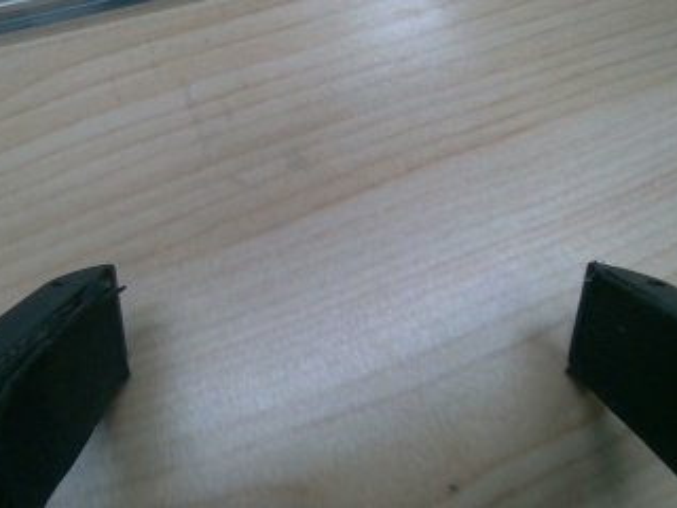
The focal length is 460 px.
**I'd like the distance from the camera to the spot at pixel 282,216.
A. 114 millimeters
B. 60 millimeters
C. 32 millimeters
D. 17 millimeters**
A

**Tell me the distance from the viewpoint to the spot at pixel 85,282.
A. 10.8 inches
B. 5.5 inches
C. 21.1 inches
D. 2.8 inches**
D

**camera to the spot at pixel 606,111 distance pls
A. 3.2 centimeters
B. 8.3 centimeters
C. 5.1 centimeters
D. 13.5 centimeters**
D

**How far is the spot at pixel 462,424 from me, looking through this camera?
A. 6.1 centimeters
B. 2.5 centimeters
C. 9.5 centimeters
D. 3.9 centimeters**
C

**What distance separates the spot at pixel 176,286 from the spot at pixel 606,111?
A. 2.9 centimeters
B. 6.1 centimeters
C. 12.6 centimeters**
C

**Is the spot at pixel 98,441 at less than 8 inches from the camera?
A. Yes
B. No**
A

